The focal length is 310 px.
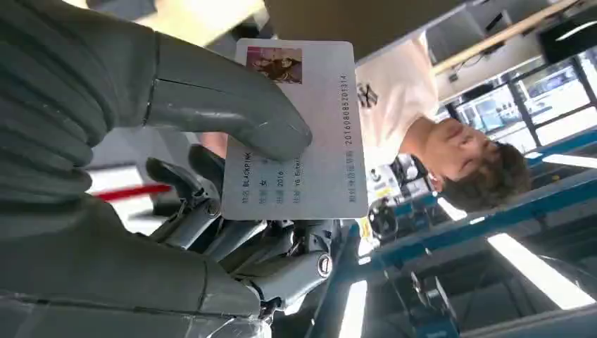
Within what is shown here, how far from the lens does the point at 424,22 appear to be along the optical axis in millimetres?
213

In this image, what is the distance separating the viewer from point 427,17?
212mm

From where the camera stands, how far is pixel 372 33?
225mm

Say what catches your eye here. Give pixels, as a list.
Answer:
- card (326,141)
